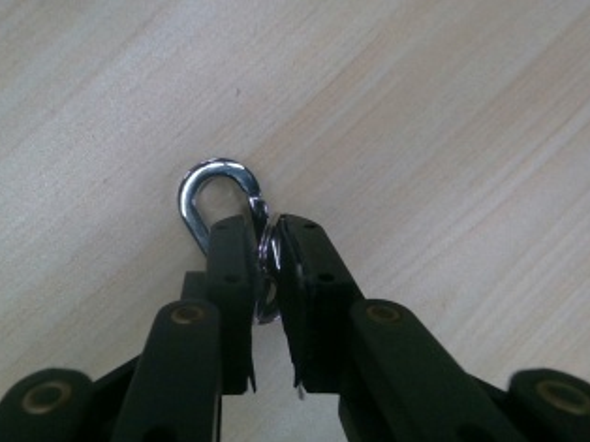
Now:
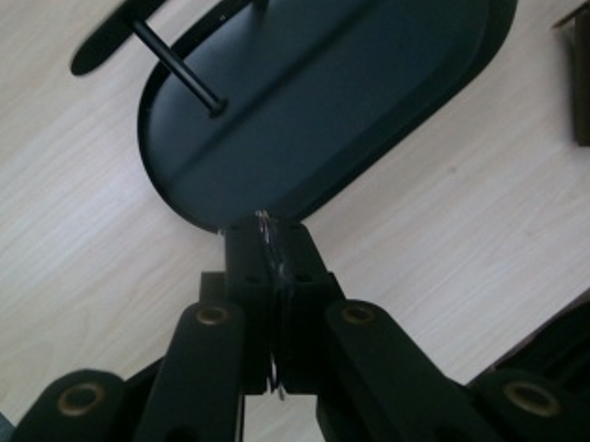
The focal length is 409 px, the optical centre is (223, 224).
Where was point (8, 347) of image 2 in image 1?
out of view
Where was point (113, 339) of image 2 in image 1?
out of view
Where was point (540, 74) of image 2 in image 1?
out of view
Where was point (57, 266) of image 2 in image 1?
out of view
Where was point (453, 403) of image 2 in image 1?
on the gripper
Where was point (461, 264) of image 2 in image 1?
out of view
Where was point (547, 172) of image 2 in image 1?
out of view
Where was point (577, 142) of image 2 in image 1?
out of view
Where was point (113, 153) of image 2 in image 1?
out of view
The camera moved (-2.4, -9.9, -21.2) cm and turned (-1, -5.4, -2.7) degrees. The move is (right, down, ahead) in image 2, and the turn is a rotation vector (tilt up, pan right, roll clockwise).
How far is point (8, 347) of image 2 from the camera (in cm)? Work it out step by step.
Same point in image 1: out of view, so can't triangulate
Depth by eye ≈ 32.6 cm
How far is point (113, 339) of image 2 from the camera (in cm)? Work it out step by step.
Same point in image 1: out of view, so can't triangulate
Depth by eye ≈ 32.7 cm
